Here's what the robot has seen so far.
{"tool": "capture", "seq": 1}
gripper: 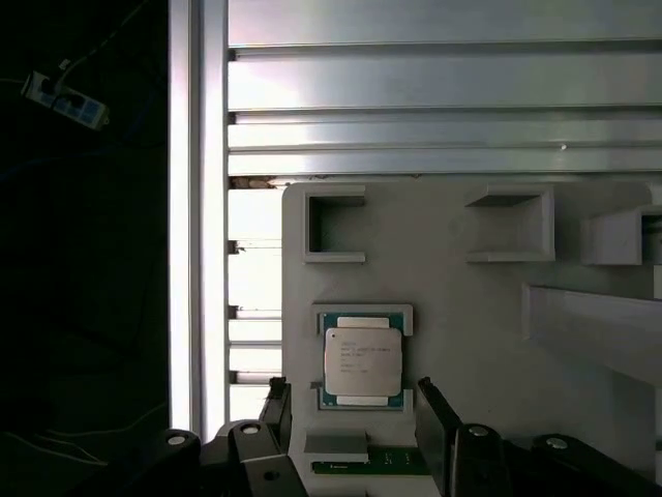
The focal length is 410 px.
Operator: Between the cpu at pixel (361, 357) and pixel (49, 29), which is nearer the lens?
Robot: the cpu at pixel (361, 357)
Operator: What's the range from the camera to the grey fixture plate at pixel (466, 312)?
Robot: 0.240 meters
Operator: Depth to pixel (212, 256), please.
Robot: 0.253 meters
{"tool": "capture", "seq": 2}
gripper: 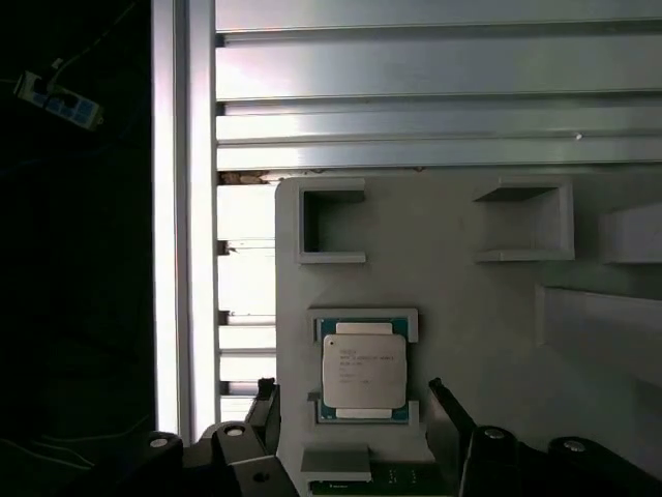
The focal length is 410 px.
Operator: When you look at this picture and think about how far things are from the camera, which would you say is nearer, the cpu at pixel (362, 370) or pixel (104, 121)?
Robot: the cpu at pixel (362, 370)
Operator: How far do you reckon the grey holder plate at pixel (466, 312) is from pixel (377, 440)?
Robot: 0.085 meters
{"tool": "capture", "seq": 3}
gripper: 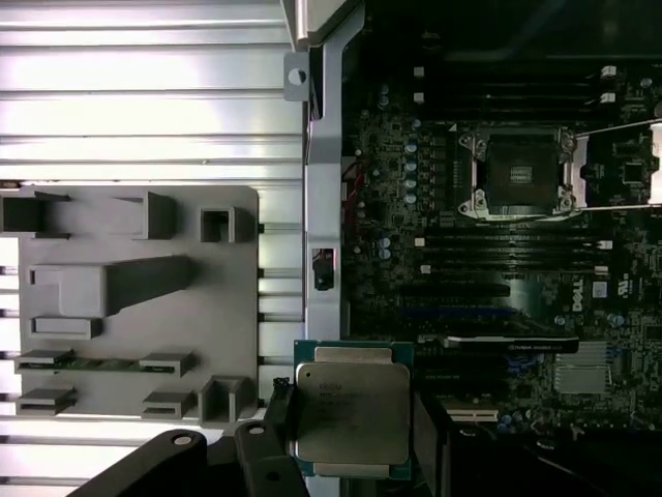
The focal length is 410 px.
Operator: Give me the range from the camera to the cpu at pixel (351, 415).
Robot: 0.150 meters
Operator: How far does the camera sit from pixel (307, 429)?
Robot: 0.152 meters
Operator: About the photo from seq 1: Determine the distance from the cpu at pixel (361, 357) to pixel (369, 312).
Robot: 0.025 meters
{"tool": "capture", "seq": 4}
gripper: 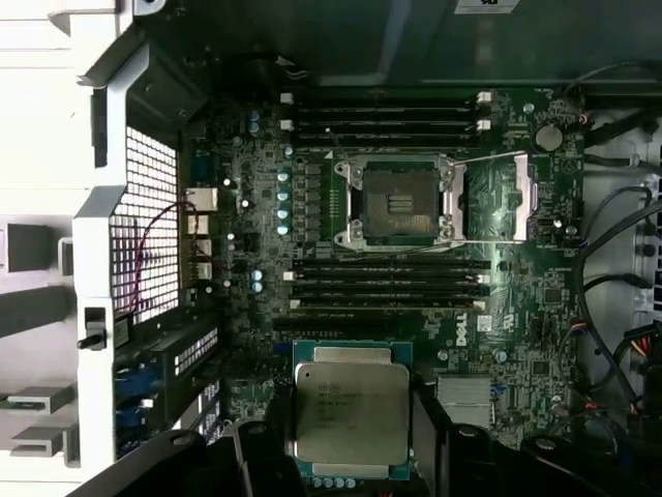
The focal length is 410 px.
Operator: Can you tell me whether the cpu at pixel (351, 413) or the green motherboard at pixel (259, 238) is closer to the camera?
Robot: the cpu
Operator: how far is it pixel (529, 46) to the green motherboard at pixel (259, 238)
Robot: 0.227 meters
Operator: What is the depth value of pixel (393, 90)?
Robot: 0.319 meters
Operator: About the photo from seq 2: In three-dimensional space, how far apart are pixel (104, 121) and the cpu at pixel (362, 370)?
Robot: 1.113 meters
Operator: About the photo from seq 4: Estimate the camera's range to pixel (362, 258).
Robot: 0.325 meters
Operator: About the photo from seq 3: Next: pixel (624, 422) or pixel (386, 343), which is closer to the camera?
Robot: pixel (386, 343)
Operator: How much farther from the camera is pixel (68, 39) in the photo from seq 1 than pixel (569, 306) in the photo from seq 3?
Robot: 0.738 meters
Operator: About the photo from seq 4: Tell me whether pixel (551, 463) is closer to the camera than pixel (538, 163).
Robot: yes
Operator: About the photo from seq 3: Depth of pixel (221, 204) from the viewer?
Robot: 0.360 meters
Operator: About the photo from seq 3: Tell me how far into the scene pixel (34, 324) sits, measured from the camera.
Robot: 0.360 meters
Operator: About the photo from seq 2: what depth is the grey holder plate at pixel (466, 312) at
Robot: 0.221 meters
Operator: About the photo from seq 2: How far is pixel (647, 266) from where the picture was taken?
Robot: 0.219 meters
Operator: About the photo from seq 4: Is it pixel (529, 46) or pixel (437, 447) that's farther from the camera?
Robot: pixel (529, 46)
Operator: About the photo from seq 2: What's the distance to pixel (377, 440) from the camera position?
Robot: 0.222 meters
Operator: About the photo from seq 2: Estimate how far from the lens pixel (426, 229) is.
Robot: 0.223 meters
